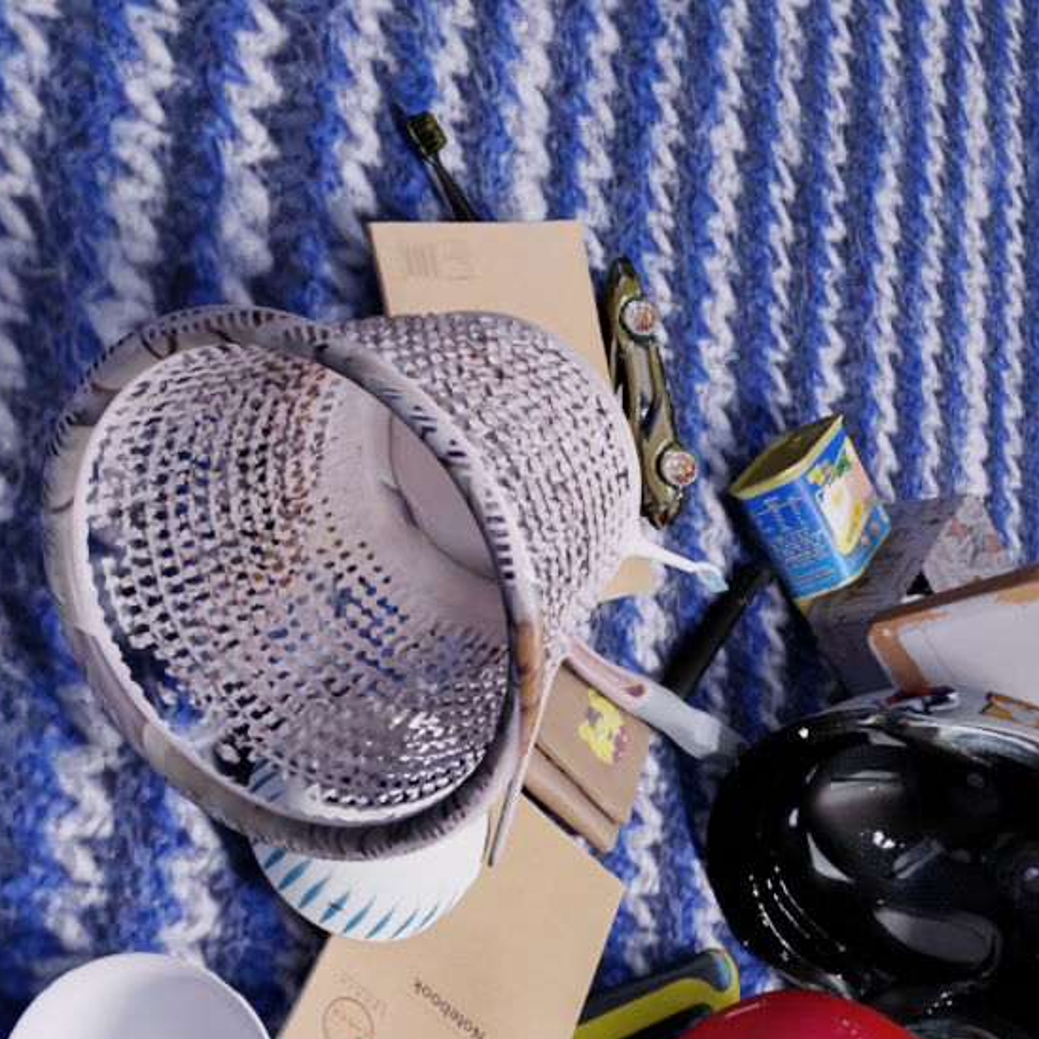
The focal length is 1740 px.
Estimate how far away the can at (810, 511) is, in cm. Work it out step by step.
Edges: (777, 439), (855, 580)
Real size ≈ 10.3 cm
Size in the image = sqrt((855 - 777)^2 + (580 - 439)^2) = 161 px
Distance = focal length * real size / size in the image = 1740 * 10.3 / 161 = 111.3 cm
